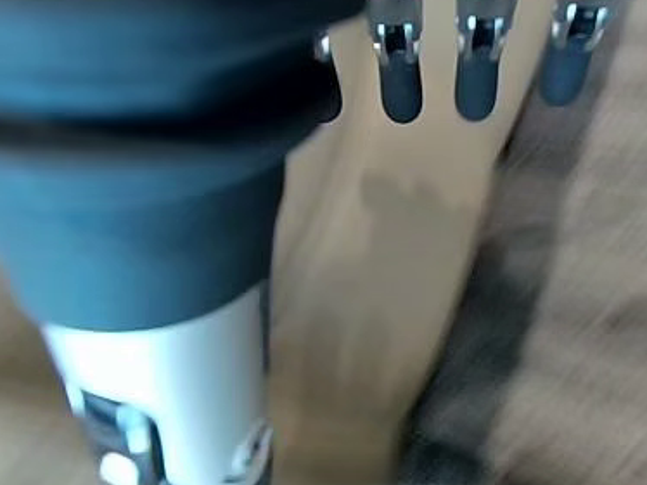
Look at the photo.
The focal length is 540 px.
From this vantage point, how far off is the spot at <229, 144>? About 51 mm.
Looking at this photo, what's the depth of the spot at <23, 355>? 141 mm or so.
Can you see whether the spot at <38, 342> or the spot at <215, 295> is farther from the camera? The spot at <38, 342>, it's more distant.
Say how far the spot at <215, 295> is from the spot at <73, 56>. Around 26 mm.
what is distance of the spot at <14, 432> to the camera The spot at <14, 432> sits about 135 mm away.
